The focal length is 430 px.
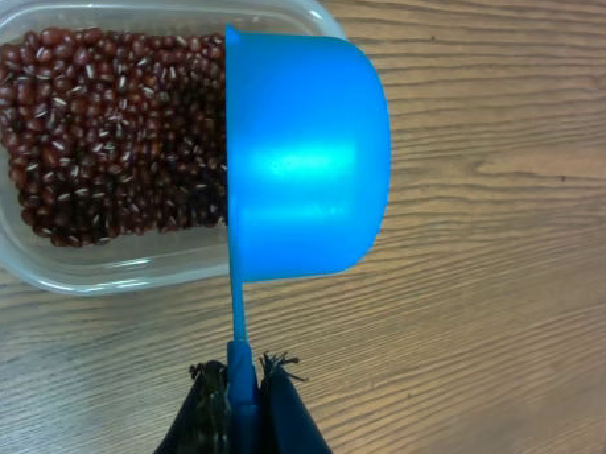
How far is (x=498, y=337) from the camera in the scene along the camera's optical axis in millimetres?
422

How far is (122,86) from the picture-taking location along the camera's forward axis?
0.18 m

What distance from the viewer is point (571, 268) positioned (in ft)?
1.50

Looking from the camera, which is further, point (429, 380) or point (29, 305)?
point (429, 380)

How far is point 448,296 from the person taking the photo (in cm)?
37.4

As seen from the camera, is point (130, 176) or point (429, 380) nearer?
point (130, 176)

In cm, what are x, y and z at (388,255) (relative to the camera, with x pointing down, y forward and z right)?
(2.1, 33.1, 6.3)

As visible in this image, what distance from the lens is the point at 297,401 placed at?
0.07 meters

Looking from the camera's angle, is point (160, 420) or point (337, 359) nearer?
point (160, 420)

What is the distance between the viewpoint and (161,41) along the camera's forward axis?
18.7 cm

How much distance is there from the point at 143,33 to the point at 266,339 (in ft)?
0.66

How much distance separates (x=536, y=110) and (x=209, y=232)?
305 millimetres

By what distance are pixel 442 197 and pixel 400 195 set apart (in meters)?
0.04

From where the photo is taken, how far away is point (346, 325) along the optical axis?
32.6 cm

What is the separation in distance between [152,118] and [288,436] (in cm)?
16.7

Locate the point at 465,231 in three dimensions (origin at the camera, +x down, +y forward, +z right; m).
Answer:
(0.004, 0.367, 0.132)

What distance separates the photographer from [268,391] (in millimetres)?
76
